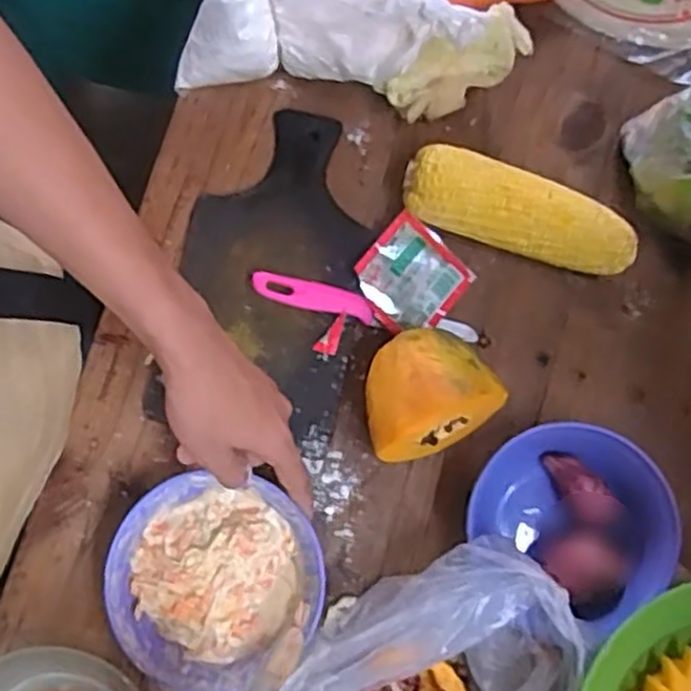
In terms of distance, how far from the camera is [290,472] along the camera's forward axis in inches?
20.33

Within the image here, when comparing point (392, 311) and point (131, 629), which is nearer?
point (131, 629)

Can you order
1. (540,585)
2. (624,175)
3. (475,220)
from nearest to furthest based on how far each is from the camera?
1. (540,585)
2. (475,220)
3. (624,175)

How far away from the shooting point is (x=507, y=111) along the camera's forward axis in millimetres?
662

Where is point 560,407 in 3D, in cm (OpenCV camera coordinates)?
(16.7, 5.1, 63.6)

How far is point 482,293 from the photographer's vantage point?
635 millimetres

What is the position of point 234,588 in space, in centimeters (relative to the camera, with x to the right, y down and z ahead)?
(-8.1, 17.4, 55.2)

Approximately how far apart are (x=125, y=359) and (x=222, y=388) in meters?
0.165

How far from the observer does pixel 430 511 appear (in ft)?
1.995

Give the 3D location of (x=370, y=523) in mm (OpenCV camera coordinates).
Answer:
(16, 137, 600)

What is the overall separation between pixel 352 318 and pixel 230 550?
196 millimetres

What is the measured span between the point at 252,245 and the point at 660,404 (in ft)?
1.148

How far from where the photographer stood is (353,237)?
0.611 metres

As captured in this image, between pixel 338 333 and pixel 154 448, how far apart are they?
6.49 inches

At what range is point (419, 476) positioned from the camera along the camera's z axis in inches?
23.96

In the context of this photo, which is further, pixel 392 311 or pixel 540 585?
pixel 392 311

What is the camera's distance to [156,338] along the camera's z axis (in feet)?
1.429

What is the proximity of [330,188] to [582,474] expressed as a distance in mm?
291

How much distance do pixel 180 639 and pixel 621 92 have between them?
56.2cm

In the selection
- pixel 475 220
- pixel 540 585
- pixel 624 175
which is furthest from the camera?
pixel 624 175

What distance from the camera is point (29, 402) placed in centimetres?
49.6

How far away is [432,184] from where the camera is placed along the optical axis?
0.582 metres
